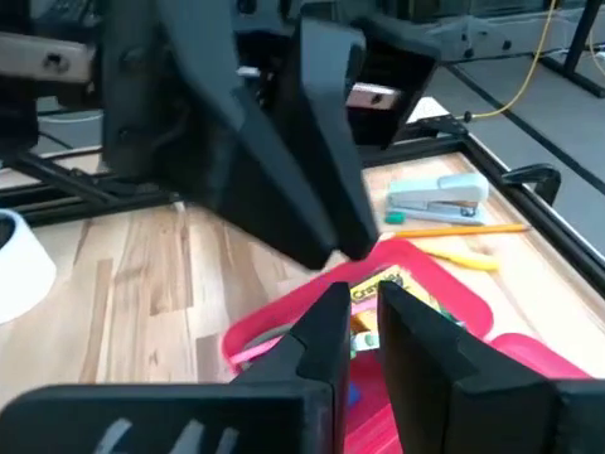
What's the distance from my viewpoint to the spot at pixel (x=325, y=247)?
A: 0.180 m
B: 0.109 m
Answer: B
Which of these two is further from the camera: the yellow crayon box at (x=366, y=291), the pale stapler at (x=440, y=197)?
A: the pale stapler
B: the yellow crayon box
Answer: A
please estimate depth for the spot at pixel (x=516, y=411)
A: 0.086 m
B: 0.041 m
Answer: B
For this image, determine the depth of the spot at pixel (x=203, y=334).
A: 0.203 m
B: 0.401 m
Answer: B
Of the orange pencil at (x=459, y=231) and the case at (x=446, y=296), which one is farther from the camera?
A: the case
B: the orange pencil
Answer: B
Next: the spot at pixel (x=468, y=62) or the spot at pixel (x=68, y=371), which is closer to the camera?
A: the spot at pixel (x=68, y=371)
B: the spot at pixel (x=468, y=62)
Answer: A
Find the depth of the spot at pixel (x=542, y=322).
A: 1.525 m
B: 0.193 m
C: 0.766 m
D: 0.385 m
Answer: D
